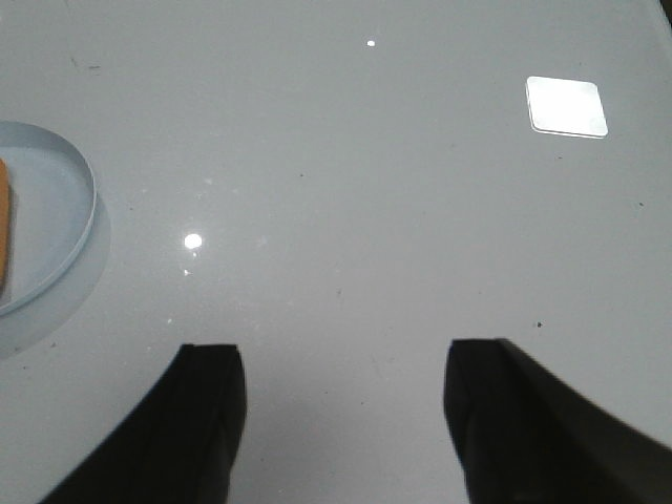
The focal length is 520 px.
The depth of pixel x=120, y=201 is 419 millimeters.
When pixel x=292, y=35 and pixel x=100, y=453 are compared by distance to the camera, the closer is pixel x=100, y=453.
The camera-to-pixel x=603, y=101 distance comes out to 522 millimeters.
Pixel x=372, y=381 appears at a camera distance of 354 millimeters.
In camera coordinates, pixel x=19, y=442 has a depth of 319 millimeters.
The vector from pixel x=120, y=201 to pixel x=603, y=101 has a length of 466 millimeters.
